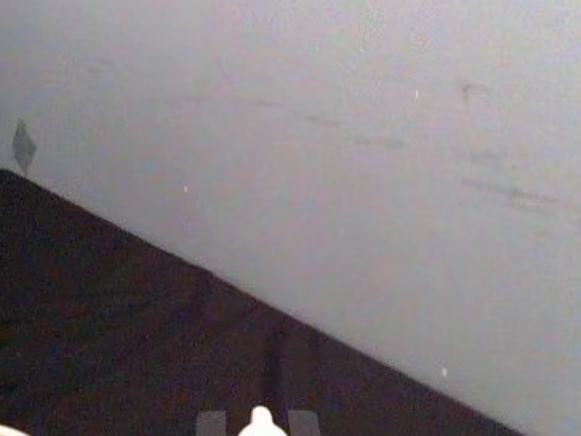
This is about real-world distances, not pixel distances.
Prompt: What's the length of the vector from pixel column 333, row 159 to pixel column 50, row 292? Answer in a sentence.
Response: Pixel column 50, row 292 lies at a distance from pixel column 333, row 159 of about 0.290 meters.

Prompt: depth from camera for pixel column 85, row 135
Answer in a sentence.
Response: The distance from the camera to pixel column 85, row 135 is 0.709 meters.

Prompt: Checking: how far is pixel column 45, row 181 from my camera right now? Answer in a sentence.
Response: Relative to the camera, pixel column 45, row 181 sits at a depth of 0.805 meters.

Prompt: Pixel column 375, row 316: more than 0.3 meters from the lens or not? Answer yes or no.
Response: yes

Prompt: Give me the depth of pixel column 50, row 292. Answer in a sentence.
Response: The camera sees pixel column 50, row 292 at a depth of 0.565 meters.

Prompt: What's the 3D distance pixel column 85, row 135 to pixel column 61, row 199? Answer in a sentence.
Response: Going straight from pixel column 85, row 135 to pixel column 61, row 199 covers 0.112 meters.

